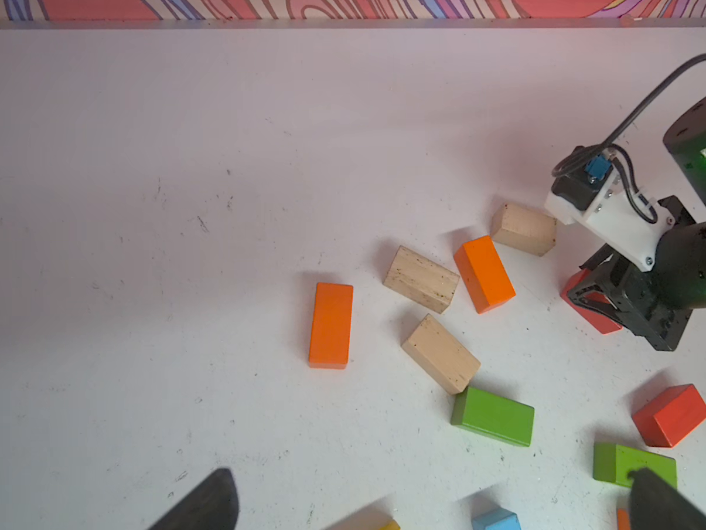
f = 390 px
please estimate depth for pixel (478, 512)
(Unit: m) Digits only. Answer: 0.299
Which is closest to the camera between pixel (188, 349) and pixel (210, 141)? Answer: pixel (188, 349)
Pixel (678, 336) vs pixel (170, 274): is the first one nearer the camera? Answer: yes
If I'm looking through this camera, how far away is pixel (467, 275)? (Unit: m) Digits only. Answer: 0.355
